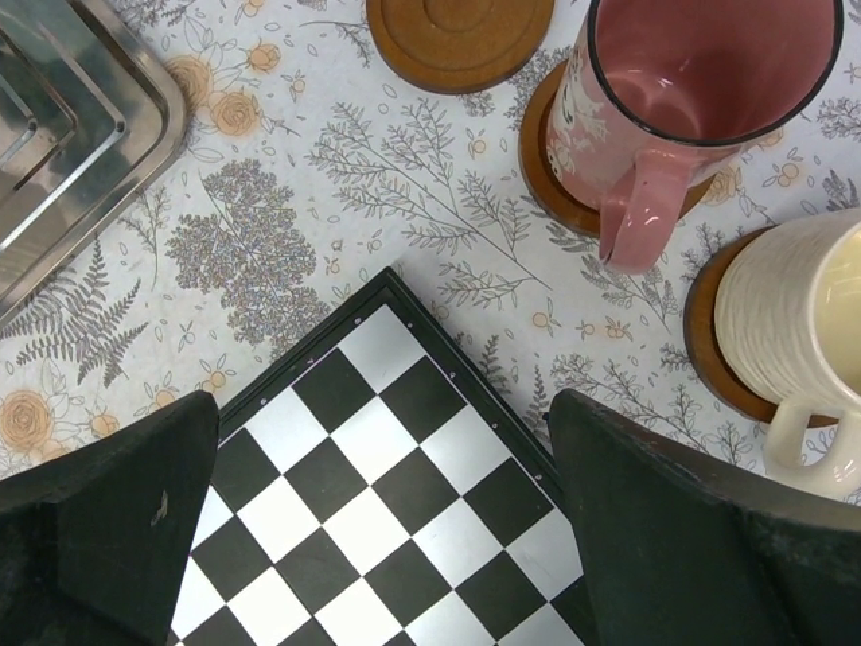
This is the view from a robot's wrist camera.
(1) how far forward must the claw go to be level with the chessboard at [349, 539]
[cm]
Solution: around 3.6 centimetres
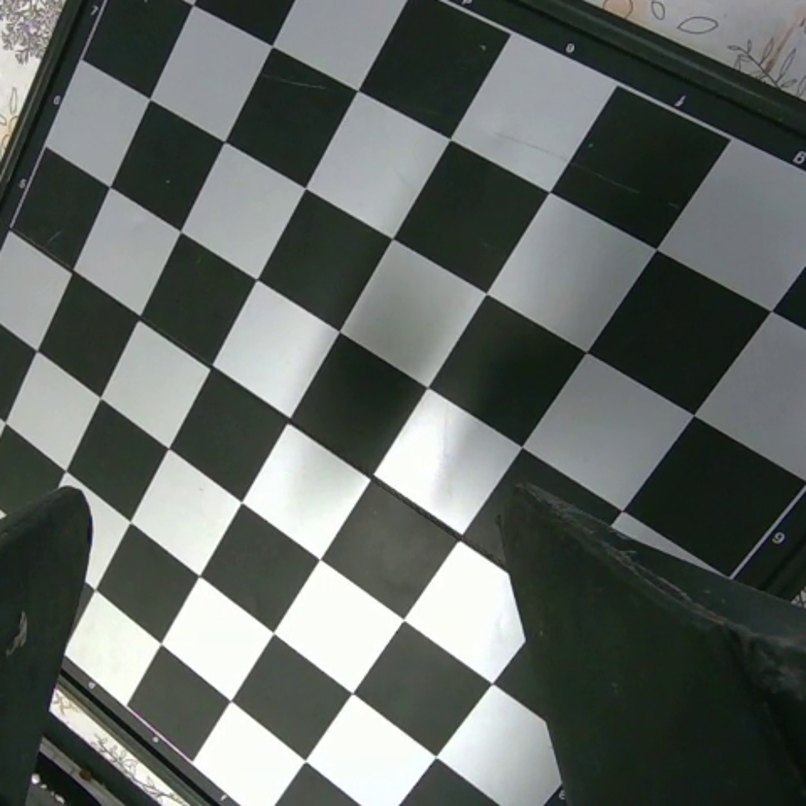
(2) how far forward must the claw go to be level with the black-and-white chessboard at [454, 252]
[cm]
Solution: around 10.7 centimetres
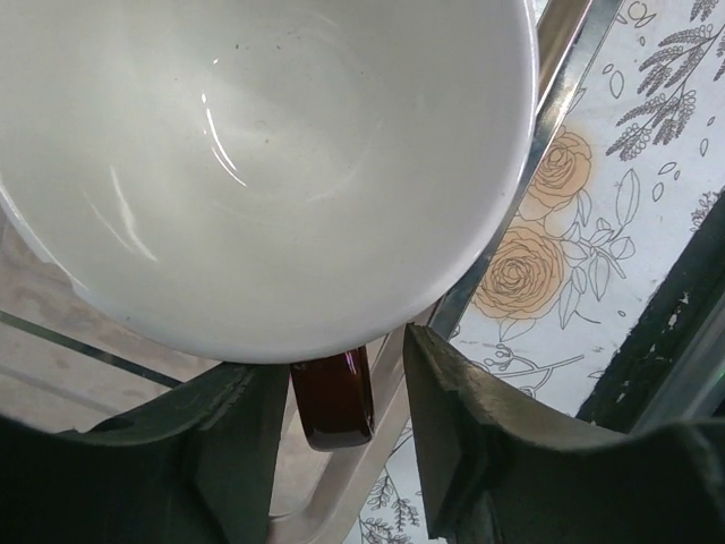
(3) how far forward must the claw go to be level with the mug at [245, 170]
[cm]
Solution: around 2.7 centimetres
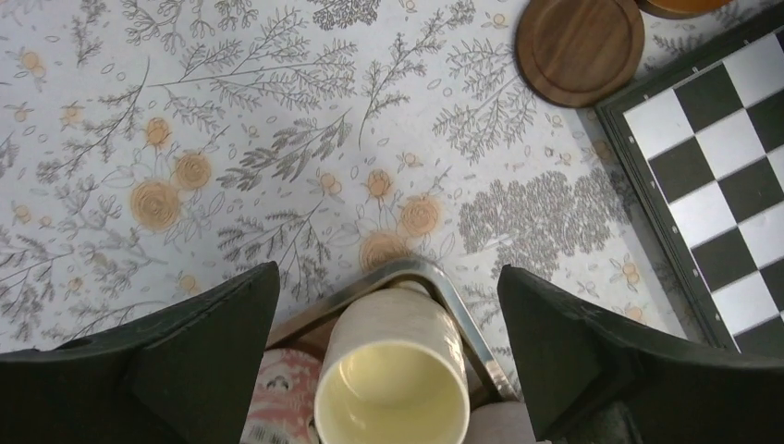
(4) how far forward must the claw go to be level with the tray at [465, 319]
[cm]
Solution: around 5.8 centimetres
